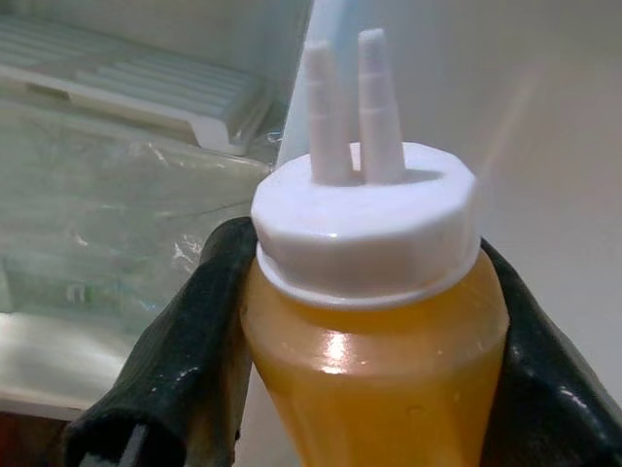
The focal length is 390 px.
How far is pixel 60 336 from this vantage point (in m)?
0.373

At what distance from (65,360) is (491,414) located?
393 millimetres

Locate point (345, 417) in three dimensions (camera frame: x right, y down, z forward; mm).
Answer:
(6, 27, 58)

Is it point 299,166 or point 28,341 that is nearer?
point 299,166

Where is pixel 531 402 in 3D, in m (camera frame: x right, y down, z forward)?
(0.032, 0.024, 0.055)

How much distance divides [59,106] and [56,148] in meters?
0.035

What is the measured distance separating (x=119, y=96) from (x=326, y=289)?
0.950ft

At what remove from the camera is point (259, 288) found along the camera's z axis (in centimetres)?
6.5

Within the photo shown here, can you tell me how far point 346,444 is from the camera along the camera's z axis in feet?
0.201

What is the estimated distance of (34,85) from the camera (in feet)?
0.930

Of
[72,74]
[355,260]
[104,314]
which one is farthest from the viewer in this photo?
[104,314]

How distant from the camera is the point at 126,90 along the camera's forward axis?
28.7 cm

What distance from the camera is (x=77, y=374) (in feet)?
1.145

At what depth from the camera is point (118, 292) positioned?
15.40 inches

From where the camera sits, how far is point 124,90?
28.7 centimetres

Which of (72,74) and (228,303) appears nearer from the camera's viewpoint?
(228,303)

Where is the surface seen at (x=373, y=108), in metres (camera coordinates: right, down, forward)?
(0.010, -0.018, 0.056)

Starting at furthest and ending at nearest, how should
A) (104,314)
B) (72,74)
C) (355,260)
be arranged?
(104,314) > (72,74) > (355,260)

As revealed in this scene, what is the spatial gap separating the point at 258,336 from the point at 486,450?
42 mm

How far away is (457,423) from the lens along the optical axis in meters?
0.060

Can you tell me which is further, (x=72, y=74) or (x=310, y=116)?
(x=72, y=74)

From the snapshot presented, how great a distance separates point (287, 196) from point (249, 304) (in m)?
0.019

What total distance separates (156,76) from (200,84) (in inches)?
1.33
